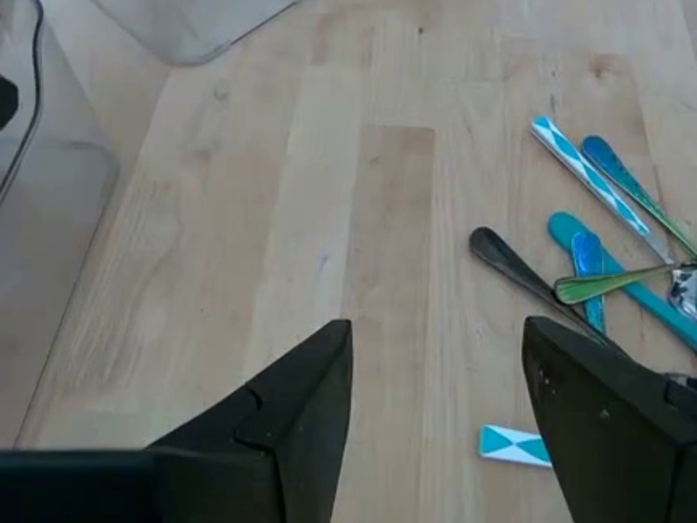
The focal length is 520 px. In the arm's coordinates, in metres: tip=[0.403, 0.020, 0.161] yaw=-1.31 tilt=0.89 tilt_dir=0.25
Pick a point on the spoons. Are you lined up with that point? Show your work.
Spoons: pixel (680, 272)
Spot straight below the gripper: (403, 458)
Error right in the picture: about 0.155 m
Error up in the picture: about 0.095 m
Picture right, in the arm's axes = (cos(yaw), sin(yaw)) = (cos(-1.31), sin(-1.31)) = (0.258, -0.966)
Picture up, in the arm's axes = (-sin(yaw), cos(yaw)) = (0.966, 0.258)
Move = error right * picture right + error up * picture up = 0.155 * (0.258, -0.966) + 0.095 * (0.966, 0.258) = (0.132, -0.125) m
Target = tip + move = (0.403, 0.020) + (0.132, -0.125) = (0.535, -0.105) m
Length of the move = sqrt(0.132^2 + (-0.125)^2) = 0.182 m
Lined up (within 0.02 m)? 0.182 >= 0.02, so no
